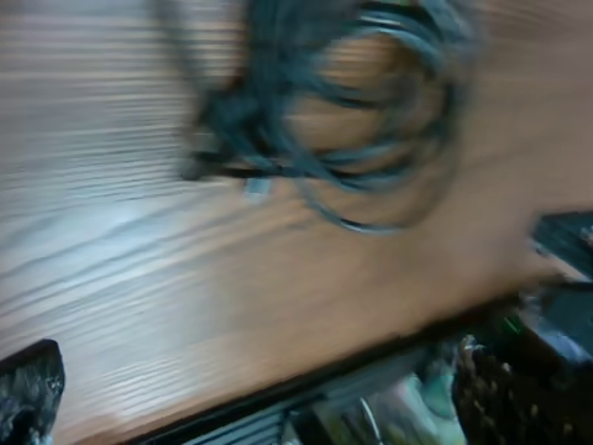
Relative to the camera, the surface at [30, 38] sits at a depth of 13.4cm.
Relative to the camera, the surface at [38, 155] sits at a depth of 15.5cm.
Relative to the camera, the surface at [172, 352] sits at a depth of 25.9cm.
